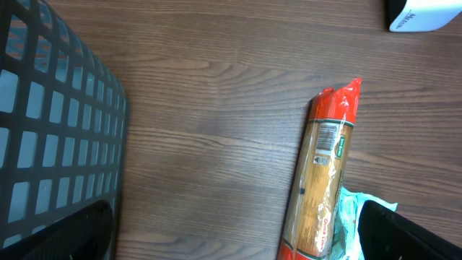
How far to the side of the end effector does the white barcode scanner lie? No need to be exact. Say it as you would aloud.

twenty-eight centimetres to the right

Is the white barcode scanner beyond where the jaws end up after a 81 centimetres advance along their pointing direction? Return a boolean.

false

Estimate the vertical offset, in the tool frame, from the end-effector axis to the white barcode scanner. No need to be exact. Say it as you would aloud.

seven centimetres up

